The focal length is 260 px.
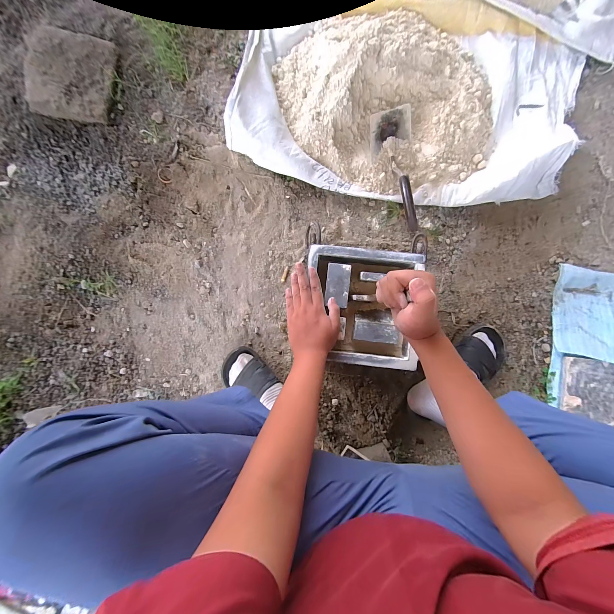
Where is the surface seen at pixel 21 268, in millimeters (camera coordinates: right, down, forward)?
(-740, -99, 673)

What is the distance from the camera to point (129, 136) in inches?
26.79

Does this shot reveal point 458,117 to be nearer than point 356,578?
No

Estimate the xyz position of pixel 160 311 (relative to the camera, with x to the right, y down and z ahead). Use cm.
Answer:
(-38.9, 1.2, 69.3)

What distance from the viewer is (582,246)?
2.208 ft

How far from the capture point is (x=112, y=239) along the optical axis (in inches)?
26.69

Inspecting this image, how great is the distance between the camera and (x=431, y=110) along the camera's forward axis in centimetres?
64.4

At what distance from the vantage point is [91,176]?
2.275 ft

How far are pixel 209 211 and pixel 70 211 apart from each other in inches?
14.12

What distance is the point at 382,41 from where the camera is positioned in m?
0.596

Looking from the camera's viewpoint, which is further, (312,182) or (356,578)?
(312,182)

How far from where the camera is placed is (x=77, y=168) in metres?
0.705

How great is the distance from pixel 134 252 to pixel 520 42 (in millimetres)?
1128

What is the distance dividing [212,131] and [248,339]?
0.556m

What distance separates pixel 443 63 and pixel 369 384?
0.805 meters

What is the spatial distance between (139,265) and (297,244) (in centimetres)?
41.8

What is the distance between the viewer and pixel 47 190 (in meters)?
0.699

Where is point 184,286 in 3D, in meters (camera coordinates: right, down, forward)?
(-0.324, -0.054, 0.687)

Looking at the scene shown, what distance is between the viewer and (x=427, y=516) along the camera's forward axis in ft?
1.175

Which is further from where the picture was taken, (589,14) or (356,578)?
(589,14)

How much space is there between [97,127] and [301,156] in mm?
535
